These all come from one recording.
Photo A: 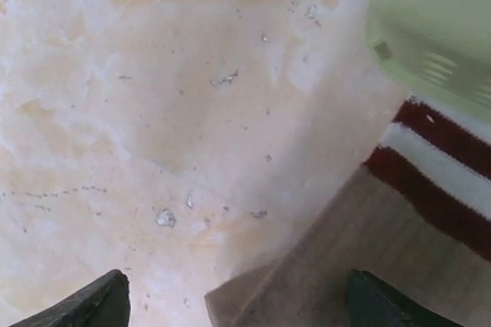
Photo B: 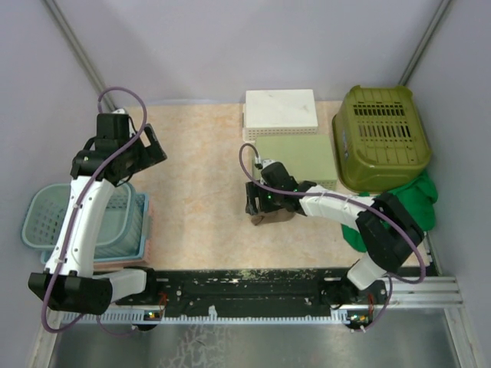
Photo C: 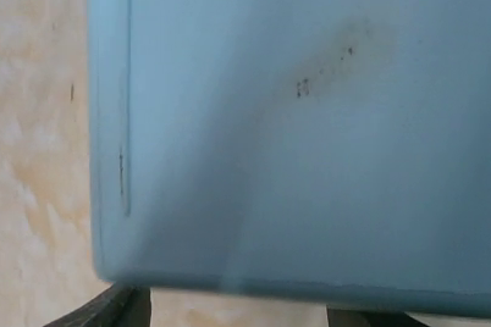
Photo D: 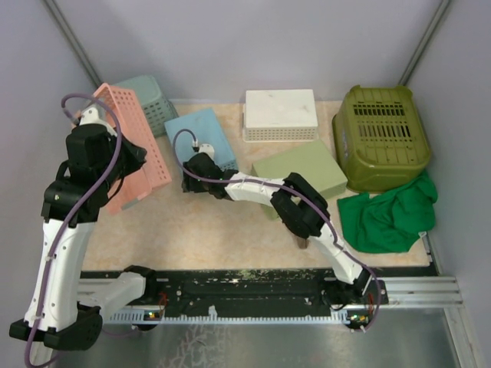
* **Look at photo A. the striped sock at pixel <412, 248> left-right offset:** 6cm right
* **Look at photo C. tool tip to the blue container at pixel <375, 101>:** 8cm
